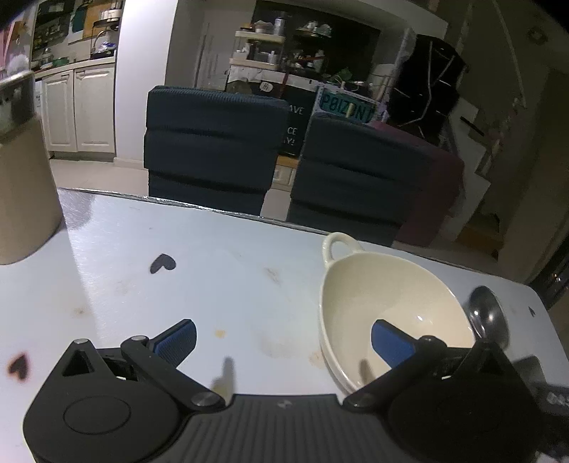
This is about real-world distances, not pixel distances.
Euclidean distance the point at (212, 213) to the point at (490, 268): 2.63 m
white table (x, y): (213, 271)
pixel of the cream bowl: (388, 306)
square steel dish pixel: Not in view
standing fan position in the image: Standing fan not found
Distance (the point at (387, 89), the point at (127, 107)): 1.81 m
